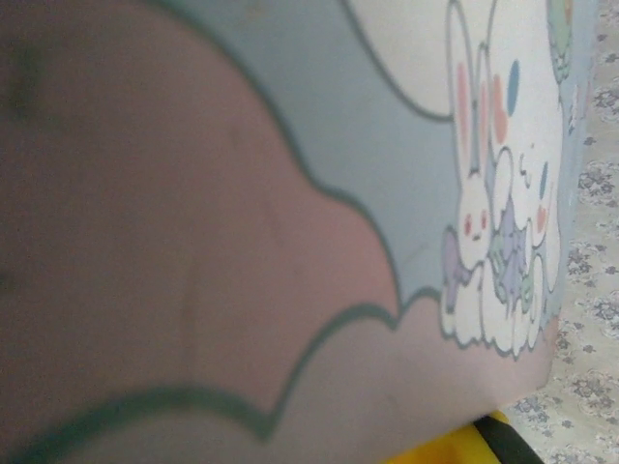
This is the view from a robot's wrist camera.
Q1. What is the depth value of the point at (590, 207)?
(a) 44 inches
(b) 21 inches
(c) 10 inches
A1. b

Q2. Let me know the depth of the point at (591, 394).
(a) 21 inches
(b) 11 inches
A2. a

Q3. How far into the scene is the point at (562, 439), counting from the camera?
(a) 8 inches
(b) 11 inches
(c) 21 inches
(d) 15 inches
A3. c

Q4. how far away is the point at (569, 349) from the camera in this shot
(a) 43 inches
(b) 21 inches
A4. b

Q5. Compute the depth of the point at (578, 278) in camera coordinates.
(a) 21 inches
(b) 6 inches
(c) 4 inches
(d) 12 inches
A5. a

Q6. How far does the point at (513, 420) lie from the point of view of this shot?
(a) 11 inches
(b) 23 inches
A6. b

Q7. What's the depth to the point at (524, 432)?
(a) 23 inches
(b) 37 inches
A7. a

